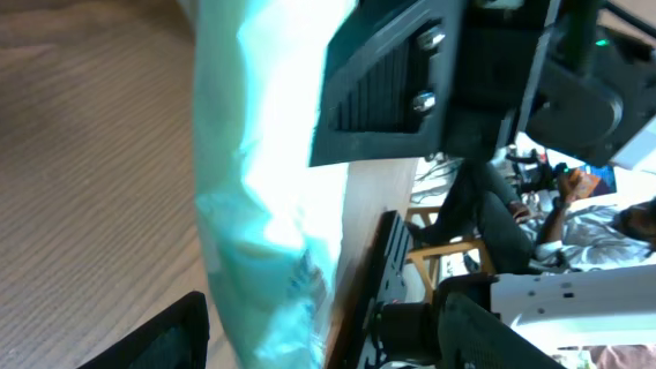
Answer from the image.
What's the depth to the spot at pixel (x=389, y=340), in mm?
427 millimeters.
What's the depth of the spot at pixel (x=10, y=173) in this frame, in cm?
20.2 centimeters.
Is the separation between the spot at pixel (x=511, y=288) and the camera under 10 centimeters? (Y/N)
N.
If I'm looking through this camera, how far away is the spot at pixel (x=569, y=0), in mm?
178 millimeters.
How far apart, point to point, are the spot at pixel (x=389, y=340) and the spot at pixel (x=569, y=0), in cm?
36.7 centimeters.
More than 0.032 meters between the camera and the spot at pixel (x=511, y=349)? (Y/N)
Y.
